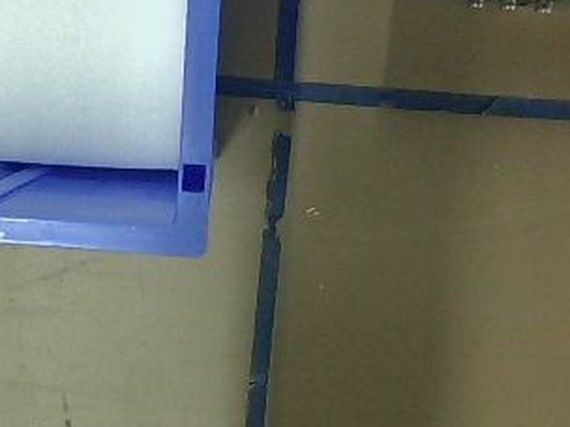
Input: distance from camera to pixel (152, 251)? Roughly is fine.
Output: 0.32 m.
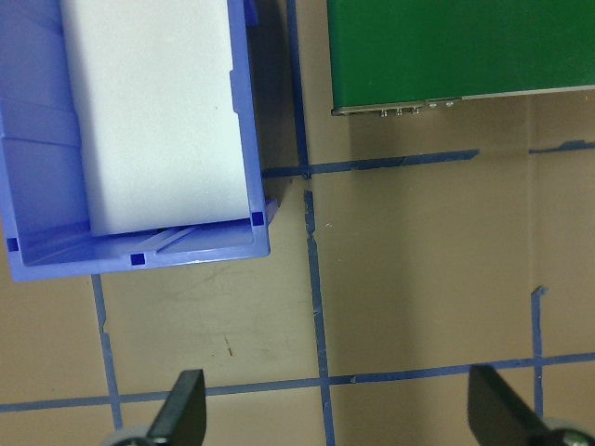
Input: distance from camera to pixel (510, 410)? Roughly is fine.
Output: 0.11 m.
